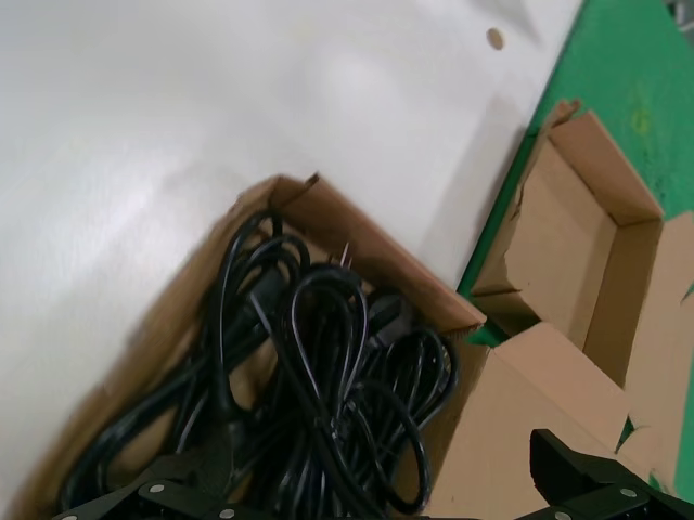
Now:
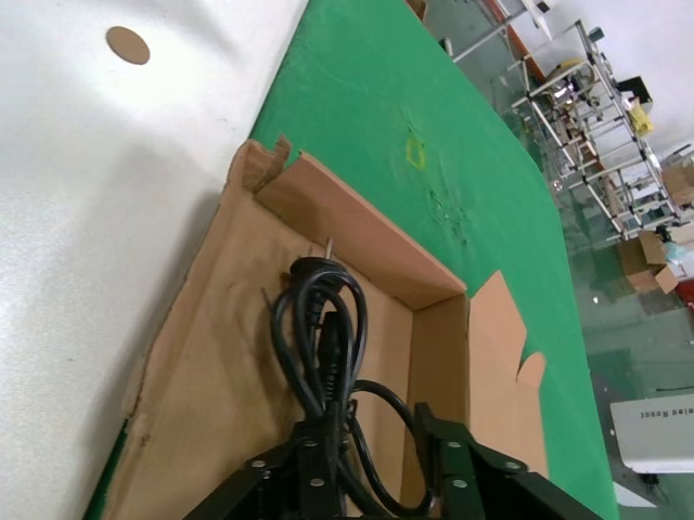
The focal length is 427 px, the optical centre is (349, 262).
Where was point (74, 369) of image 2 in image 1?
[473, 193]
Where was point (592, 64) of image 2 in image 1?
out of view
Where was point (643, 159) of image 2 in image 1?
out of view
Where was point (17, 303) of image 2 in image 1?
[458, 159]
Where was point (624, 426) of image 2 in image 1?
out of view
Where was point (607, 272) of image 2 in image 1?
out of view
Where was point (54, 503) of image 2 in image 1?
[466, 240]
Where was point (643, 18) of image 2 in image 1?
out of view
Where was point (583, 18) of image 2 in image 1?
out of view
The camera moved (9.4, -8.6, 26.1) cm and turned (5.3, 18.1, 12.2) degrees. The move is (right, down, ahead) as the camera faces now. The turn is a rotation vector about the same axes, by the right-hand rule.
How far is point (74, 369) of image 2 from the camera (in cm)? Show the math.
Same point in image 1: (473, 193)
Lens distortion: small
Corrected for the turn = (473, 193) rotated by (-5.3, -18.1, -12.2) degrees = (323, 225)
Shift in x = 323 - 74 = 249 px
Pixels from centre = 323 - 349 = -26 px
Depth = (focal length · move right - pixels from centre · move ahead) / shift = (427 · 9.4 - (-26) · 26.1) / 249 = (4013.8 - (-678.6)) / 249 = 4692.4 / 249 = 18.8 cm
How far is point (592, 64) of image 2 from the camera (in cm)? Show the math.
Same point in image 1: out of view, so can't triangulate
Depth ≈ 371.4 cm
